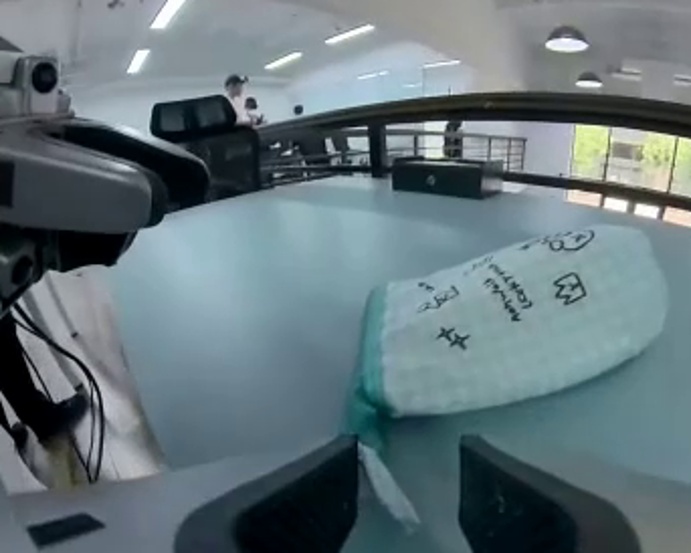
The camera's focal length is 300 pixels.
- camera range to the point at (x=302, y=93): 554.2 cm.
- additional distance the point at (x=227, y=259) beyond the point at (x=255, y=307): 13.4 cm.
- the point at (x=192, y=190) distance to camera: 16.2 cm.
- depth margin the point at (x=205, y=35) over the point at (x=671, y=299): 395.4 cm.
